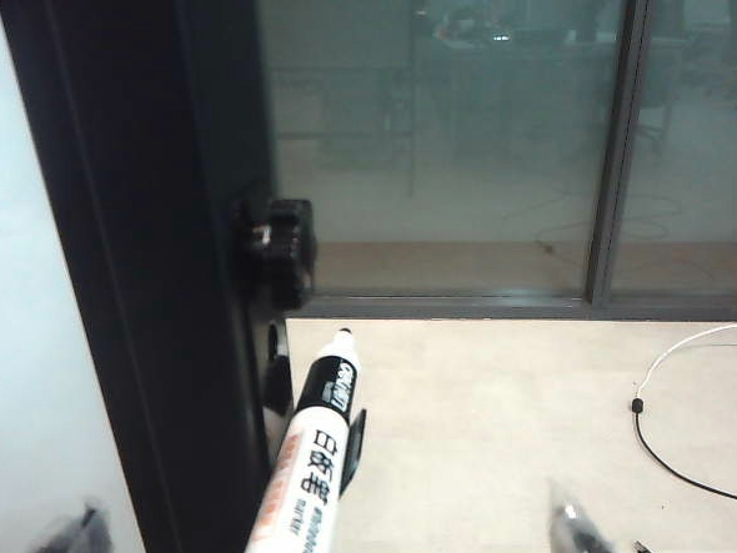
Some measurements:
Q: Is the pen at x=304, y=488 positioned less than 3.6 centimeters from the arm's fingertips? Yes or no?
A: Yes.
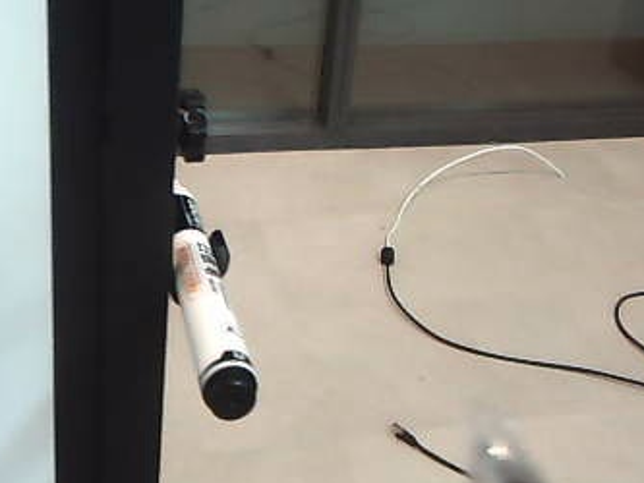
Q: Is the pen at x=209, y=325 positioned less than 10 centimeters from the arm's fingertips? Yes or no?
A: No.
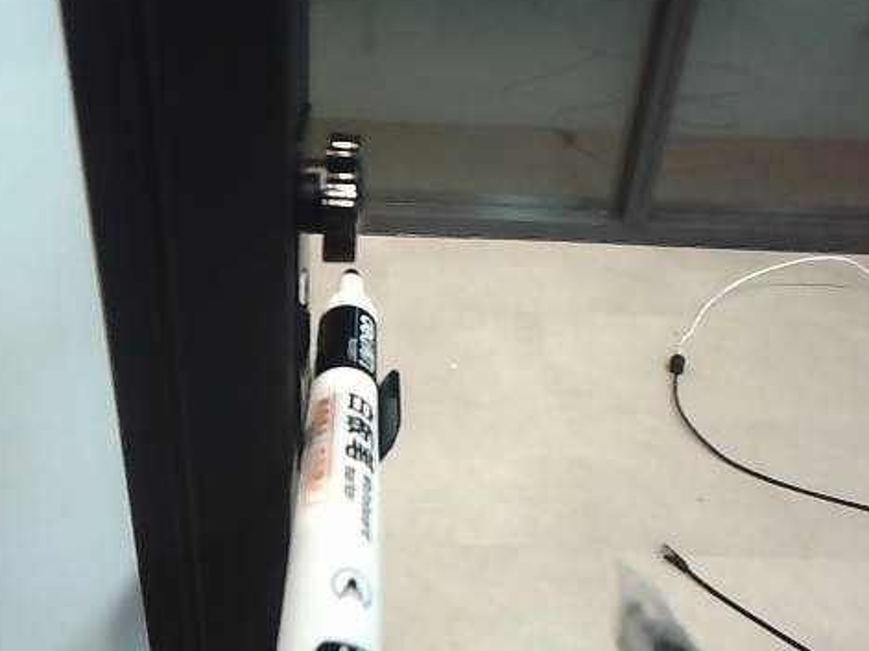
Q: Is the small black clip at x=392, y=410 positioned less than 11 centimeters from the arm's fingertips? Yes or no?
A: Yes.
